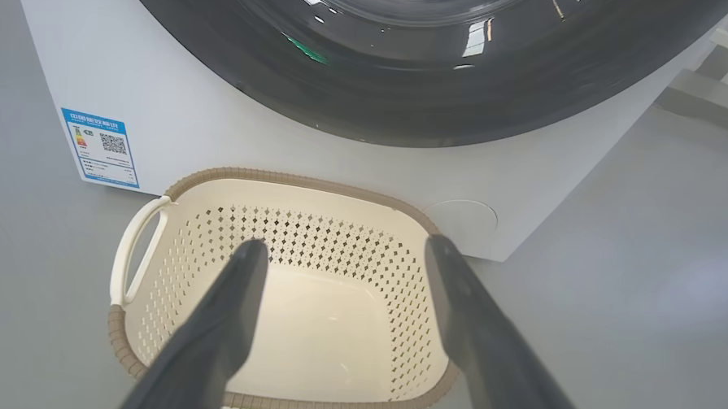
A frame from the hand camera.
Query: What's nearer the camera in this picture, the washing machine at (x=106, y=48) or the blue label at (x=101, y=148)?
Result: The washing machine.
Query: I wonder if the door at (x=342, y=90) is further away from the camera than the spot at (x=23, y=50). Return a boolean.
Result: False
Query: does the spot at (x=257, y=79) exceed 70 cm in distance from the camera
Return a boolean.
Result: False
